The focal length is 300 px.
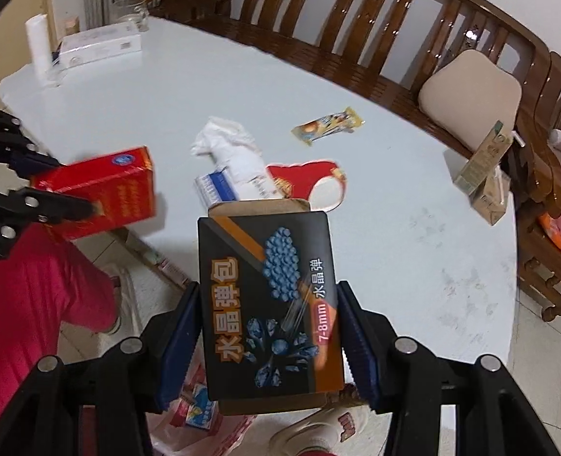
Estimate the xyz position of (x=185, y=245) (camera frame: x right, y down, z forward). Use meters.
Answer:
(-0.098, 0.019, 0.299)

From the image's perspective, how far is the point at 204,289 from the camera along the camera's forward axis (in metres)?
0.103

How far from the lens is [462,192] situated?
440 millimetres

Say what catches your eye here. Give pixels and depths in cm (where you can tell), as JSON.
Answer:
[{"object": "snack wrapper", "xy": [326, 124], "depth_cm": 42.0}, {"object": "red box", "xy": [104, 190], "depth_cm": 16.6}, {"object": "red wrapper", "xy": [308, 180]}, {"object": "thin plastic bag", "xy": [203, 434], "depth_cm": 53.6}, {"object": "beige cushion", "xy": [469, 97], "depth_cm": 89.8}, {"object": "tissue", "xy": [225, 141], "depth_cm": 34.6}]

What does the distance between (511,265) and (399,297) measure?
0.243 m

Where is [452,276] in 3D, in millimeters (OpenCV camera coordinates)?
(222, 64, 338)

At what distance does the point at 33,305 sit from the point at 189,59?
52.3 cm

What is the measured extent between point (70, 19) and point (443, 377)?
839 mm

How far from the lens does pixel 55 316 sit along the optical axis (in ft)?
1.112

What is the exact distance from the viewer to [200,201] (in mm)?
332

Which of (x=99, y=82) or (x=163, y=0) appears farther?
(x=163, y=0)

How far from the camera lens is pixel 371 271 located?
0.323m

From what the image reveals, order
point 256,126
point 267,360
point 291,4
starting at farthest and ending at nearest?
point 291,4 > point 256,126 > point 267,360

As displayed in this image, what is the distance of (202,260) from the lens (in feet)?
0.349

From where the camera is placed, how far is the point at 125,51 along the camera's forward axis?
0.495 meters

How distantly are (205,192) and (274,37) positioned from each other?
1.272m

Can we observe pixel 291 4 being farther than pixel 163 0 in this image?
Yes

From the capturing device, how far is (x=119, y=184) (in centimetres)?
16.9
